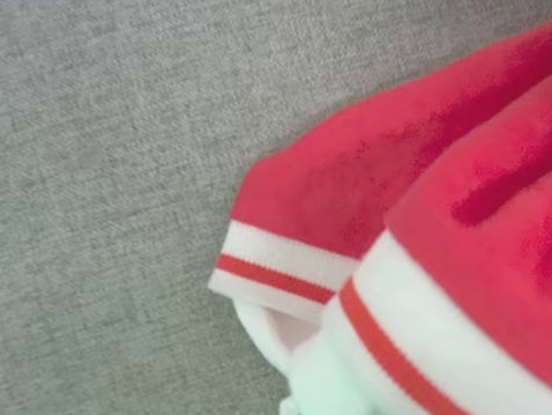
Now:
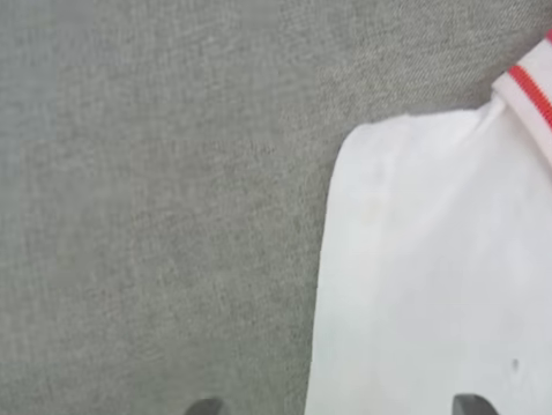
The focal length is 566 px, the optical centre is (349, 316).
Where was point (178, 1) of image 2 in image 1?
out of view
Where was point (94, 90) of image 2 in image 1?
out of view
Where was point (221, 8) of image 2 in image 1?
out of view
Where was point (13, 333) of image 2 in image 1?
out of view
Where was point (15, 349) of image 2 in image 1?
out of view
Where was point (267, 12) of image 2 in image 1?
out of view
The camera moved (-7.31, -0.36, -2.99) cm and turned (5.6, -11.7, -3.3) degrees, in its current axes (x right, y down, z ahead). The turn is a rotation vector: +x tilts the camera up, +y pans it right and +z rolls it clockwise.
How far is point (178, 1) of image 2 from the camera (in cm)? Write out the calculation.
Same point in image 1: out of view, so can't triangulate
Estimated depth: about 19.0 cm
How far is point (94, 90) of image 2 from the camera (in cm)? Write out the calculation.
Same point in image 1: out of view, so can't triangulate
Estimated depth: about 18.9 cm
